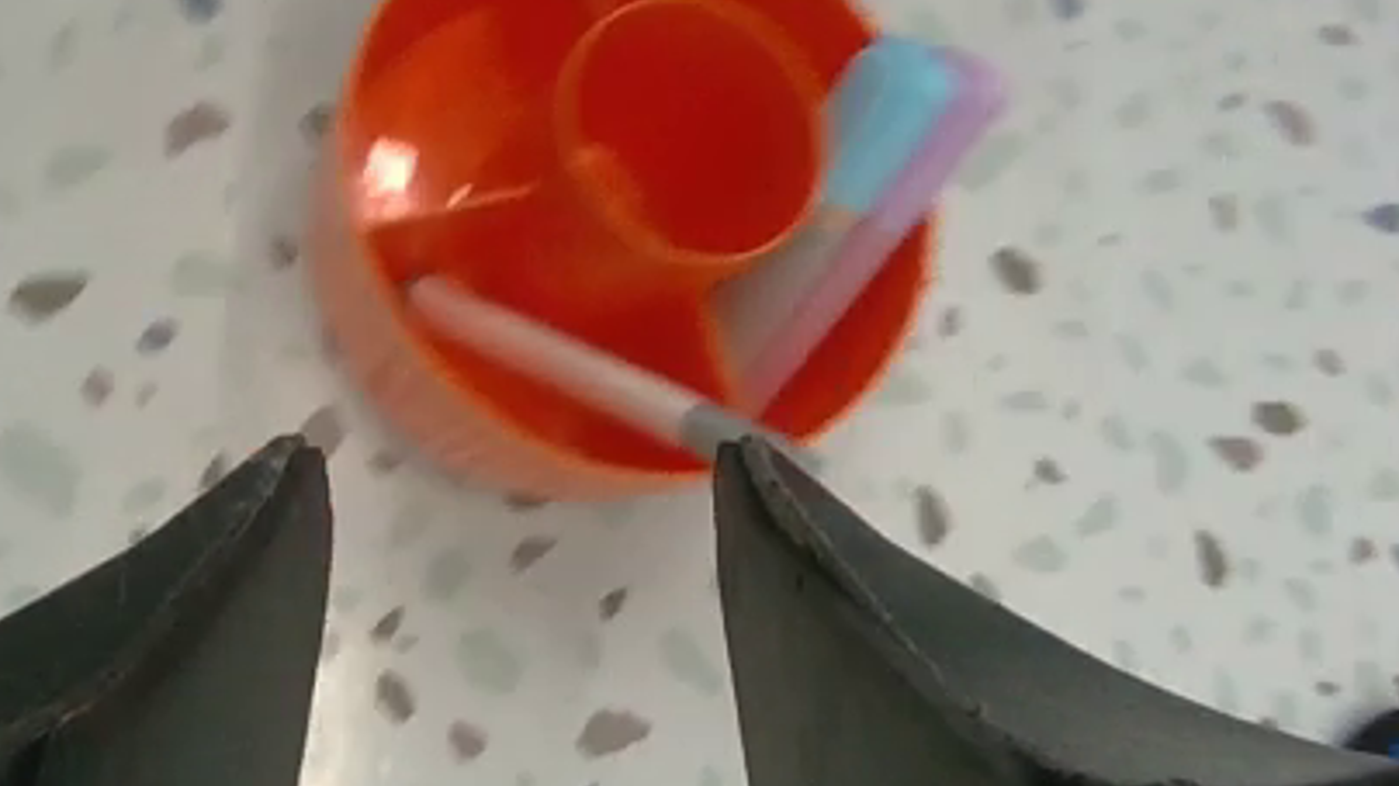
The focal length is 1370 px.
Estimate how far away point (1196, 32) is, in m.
0.506
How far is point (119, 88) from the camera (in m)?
0.388
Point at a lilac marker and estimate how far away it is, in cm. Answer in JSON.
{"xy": [960, 126], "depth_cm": 32.1}
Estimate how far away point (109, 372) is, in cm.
36.9
